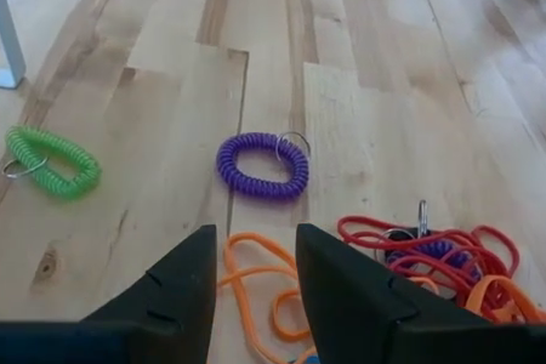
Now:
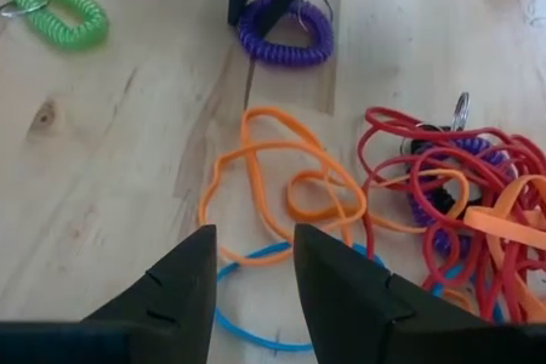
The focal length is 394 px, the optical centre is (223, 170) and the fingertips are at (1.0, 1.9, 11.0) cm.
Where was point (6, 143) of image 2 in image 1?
[13, 297]
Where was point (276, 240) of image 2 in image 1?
out of view
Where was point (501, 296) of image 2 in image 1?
out of view
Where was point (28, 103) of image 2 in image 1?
[31, 255]
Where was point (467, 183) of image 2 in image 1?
[436, 287]
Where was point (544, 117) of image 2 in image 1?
[504, 202]
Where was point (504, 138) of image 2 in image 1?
[465, 237]
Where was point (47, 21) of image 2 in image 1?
[47, 176]
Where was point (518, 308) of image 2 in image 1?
out of view
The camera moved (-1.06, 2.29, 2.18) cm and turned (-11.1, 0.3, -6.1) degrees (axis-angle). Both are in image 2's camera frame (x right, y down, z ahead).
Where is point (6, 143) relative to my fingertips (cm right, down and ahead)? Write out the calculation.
Match in image 1: (13, 297)
Lens distortion: small
With the camera's turn undone = (13, 297) rotated by (11.1, -0.3, 6.1) degrees = (10, 195)
Parallax in y = 195 - 143 = 52 px
Pixels from centre = 195 - 170 = 25 px
Depth = (focal length * move down - pixels from centre * move ahead) / parallax = (394 * 2.29 - 25 * 2.18) / 52 = (902.26 - 54.5) / 52 = 847.76 / 52 = 16.3 cm
Right of the camera = (x - centre x) * depth / focal length = (6 - 223) * 16.3 / 394 = -9.0 cm
Down from the camera = (y - centre y) * depth / focal length = (143 - 170) * 16.3 / 394 = -1.1 cm
From the fingertips = (right, down, depth) - fingertips = (-9.0, -1.1, 16.3) - (1.0, 1.9, 11.0) = (-10.0, -3.0, 5.3) cm
Between the fingers? no
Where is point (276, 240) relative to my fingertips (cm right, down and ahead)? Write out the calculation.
Match in image 1: out of view, so can't triangulate
Estimated depth: about 16.1 cm
Right of the camera = (x - centre x) * depth / focal length = (276 - 223) * 16.1 / 394 = 2.2 cm
Down from the camera = (y - centre y) * depth / focal length = (240 - 170) * 16.1 / 394 = 2.9 cm
From the fingertips = (right, down, depth) - fingertips = (2.2, 2.9, 16.1) - (1.0, 1.9, 11.0) = (1.2, 1.0, 5.1) cm
Between the fingers? no
